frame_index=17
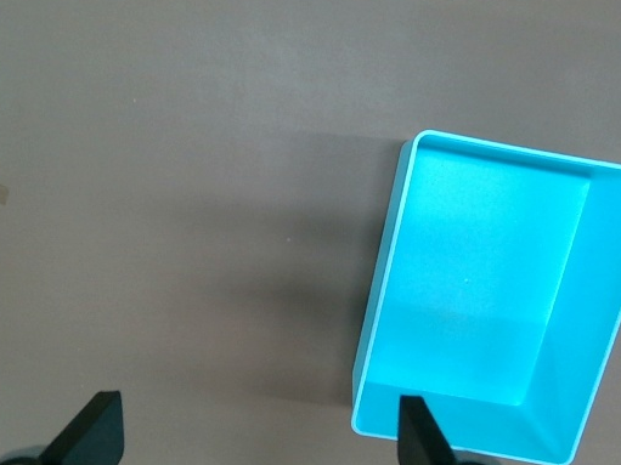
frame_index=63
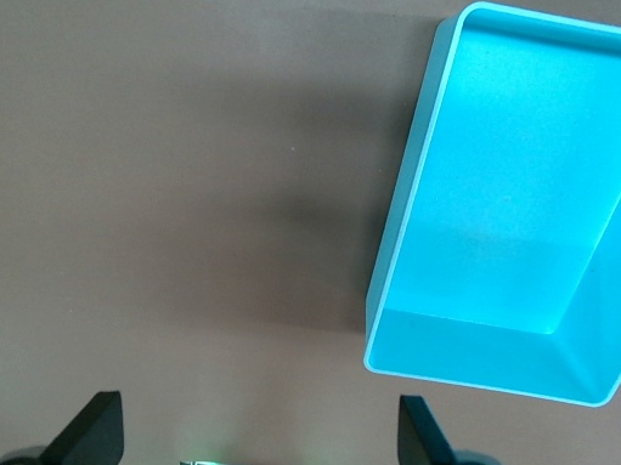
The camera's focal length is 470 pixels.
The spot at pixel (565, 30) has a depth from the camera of 34.1 cm.
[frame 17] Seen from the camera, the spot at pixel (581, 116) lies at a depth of 53.0 cm.
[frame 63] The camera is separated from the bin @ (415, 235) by 49.5 cm.
